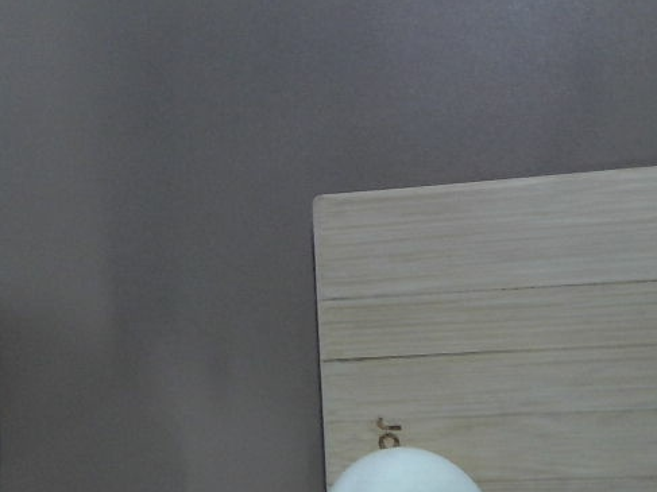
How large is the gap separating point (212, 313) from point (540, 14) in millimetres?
182

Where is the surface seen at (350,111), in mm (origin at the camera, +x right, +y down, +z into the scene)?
(9, -56, 260)

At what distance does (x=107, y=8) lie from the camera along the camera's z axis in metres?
0.284

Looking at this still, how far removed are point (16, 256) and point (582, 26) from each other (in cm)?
25.7

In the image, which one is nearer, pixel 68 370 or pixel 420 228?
pixel 420 228

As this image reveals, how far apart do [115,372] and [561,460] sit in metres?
0.179

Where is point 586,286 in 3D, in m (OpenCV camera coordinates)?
(0.094, 0.015, 0.223)

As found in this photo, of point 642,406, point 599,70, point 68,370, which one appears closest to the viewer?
point 642,406

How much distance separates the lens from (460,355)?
228 mm

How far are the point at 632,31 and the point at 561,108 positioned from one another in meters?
0.042

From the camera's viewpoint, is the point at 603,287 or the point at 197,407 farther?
the point at 197,407

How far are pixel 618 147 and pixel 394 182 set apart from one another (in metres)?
0.089

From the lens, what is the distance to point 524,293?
0.744 ft

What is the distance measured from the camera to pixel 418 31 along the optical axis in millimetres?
259

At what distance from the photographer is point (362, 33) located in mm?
263

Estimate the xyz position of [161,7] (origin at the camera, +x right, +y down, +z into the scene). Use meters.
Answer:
(-0.073, -0.105, 0.280)

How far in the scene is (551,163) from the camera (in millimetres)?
243

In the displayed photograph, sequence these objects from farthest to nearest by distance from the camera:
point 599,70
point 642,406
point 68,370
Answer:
point 68,370
point 599,70
point 642,406

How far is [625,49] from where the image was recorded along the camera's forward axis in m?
0.244

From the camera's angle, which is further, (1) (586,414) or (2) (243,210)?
(2) (243,210)

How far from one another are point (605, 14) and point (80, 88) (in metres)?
0.225

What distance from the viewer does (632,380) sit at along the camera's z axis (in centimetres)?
21.7

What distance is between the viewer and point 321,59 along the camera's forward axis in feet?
0.868
